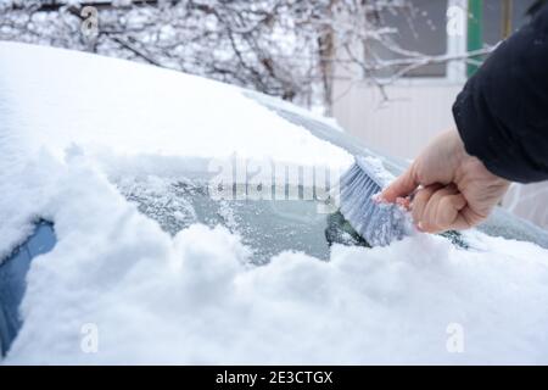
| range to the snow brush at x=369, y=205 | 829 millimeters. |
